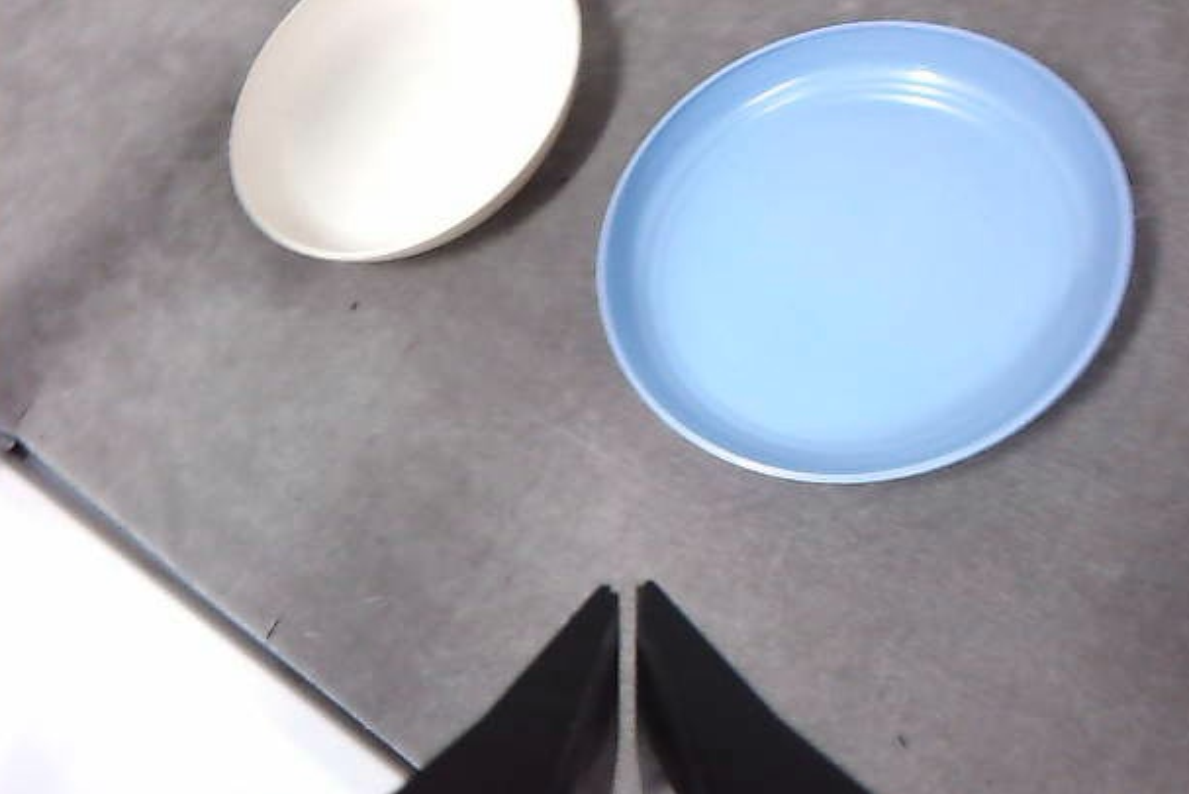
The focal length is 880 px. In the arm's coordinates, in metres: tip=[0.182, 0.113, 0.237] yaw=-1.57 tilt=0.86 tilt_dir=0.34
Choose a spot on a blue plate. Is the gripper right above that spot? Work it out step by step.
Blue plate: at (866, 249)
Spot straight below the gripper: (842, 732)
Gap right in the image: about 0.029 m
Gap up in the image: about 0.184 m
Image right, in the arm's axes = (cos(yaw), sin(yaw)) = (cos(-1.57), sin(-1.57)) = (0.001, -1.000)
Image up, in the arm's axes = (-sin(yaw), cos(yaw)) = (1.000, 0.001)
Move = gap right * image right + gap up * image up = 0.029 * (0.001, -1.000) + 0.184 * (1.000, 0.001) = (0.184, -0.029) m
Target = tip + move = (0.182, 0.113) + (0.184, -0.029) = (0.366, 0.084) m
Length of the move = sqrt(0.184^2 + (-0.029)^2) = 0.186 m
Lined up (within 0.02 m)? 0.186 >= 0.02, so no
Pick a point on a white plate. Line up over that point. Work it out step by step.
White plate: at (408, 95)
Spot straight below the gripper: (842, 732)
Gap right in the image: about -0.193 m
Gap up in the image: about 0.319 m
Image right, in the arm's axes = (cos(yaw), sin(yaw)) = (cos(-1.57), sin(-1.57)) = (0.001, -1.000)
Image up, in the arm's axes = (-sin(yaw), cos(yaw)) = (1.000, 0.001)
Move = gap right * image right + gap up * image up = -0.193 * (0.001, -1.000) + 0.319 * (1.000, 0.001) = (0.319, 0.193) m
Target = tip + move = (0.182, 0.113) + (0.319, 0.193) = (0.501, 0.306) m
Length of the move = sqrt(0.319^2 + 0.193^2) = 0.373 m
Lined up already (within 0.02 m)? 0.373 >= 0.02, so no
